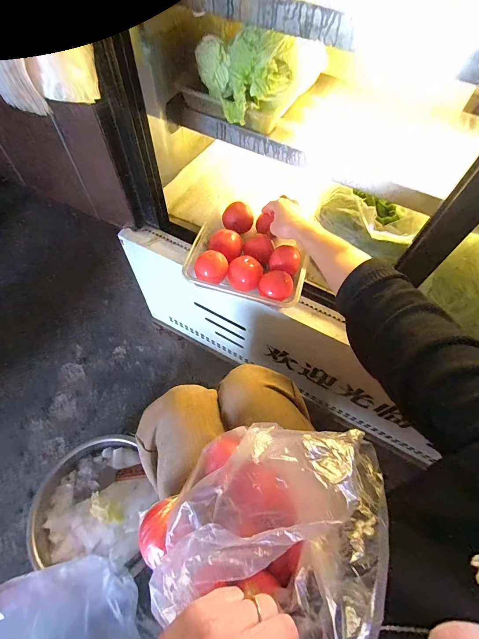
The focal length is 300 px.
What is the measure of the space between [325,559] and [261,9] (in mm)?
700

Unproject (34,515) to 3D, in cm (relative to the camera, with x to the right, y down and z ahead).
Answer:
(-46.8, 44.8, 67.6)

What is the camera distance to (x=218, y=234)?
62.0 centimetres

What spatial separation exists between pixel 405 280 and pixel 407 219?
0.284m

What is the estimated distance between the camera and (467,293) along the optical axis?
0.549 m

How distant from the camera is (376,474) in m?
0.305

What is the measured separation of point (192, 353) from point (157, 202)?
0.515m

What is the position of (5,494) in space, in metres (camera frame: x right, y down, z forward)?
(-0.617, 0.460, 0.780)

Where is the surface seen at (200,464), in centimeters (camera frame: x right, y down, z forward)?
(-5.0, 18.9, 38.5)

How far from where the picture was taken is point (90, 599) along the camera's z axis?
0.548 metres

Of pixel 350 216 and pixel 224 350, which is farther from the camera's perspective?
pixel 224 350

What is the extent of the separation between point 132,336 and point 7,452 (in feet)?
1.519

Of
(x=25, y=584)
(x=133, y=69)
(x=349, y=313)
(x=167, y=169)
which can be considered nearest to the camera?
(x=349, y=313)

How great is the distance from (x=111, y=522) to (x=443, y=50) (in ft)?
4.343

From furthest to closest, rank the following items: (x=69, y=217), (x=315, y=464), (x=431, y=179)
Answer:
(x=69, y=217) > (x=431, y=179) > (x=315, y=464)

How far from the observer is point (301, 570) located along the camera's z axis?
0.265m

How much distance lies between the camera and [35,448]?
2.765 ft

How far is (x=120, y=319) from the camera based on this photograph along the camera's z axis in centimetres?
105.0

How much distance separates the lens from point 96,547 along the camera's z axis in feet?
2.152

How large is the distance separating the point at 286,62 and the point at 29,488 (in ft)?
3.666

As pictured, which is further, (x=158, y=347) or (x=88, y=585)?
(x=158, y=347)

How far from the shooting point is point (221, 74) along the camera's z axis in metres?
0.573

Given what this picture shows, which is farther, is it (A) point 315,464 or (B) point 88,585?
(B) point 88,585
